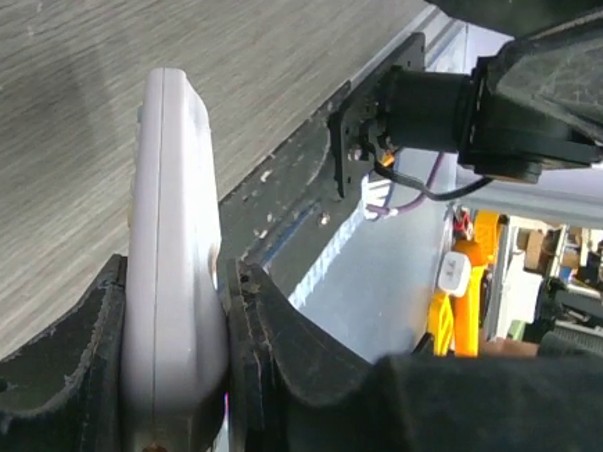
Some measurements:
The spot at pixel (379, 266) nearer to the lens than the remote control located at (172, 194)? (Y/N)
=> N
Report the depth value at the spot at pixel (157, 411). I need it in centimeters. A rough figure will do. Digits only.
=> 10
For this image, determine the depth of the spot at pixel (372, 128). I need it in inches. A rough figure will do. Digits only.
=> 18
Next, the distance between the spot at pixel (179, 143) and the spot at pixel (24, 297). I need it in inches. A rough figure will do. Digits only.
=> 4
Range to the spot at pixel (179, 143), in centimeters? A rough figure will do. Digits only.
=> 15
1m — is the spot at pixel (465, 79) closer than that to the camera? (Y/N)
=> Y
